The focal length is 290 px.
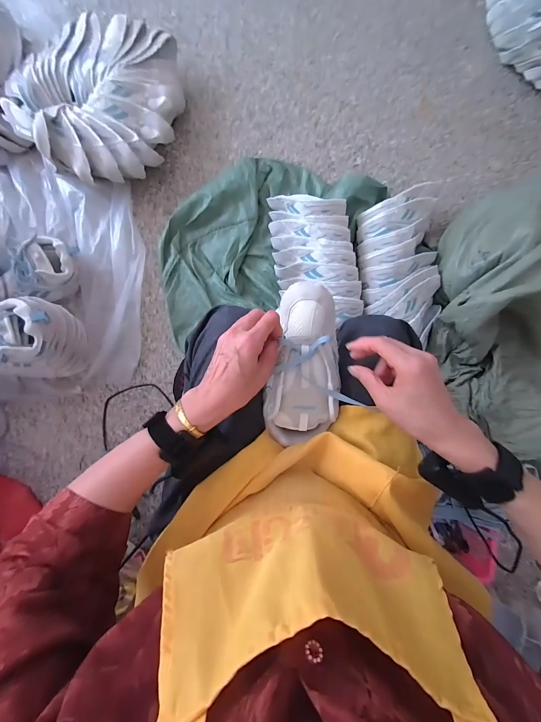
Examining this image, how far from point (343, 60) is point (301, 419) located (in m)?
1.14

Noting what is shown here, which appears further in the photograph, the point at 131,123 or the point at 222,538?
the point at 131,123

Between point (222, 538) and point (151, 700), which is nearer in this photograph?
point (151, 700)

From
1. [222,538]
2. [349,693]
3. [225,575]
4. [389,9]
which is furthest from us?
[389,9]

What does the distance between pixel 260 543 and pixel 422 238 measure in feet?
2.83

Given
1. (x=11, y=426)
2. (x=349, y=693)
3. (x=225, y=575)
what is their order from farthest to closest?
(x=11, y=426), (x=225, y=575), (x=349, y=693)

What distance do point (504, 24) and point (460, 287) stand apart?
2.769ft

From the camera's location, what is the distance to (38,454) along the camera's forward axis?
792mm

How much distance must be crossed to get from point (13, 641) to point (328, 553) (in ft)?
0.73

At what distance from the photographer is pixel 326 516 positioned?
0.29 meters

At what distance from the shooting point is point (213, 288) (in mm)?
811

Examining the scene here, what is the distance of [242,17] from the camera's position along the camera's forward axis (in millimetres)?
887

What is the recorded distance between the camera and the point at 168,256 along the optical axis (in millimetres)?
815

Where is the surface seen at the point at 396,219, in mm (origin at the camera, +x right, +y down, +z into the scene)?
(320, -359, 706)

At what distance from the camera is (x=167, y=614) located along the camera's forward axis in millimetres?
222

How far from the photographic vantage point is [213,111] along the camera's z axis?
86.2cm

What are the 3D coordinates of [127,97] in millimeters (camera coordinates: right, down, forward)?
(-366, -682, 734)

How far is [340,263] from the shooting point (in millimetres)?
707

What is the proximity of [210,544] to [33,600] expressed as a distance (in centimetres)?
13.0

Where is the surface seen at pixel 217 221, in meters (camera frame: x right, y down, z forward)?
(-0.152, -0.405, 0.825)

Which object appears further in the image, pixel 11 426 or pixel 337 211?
pixel 11 426

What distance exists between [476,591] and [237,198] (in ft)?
3.06

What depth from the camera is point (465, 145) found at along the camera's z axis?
853 millimetres
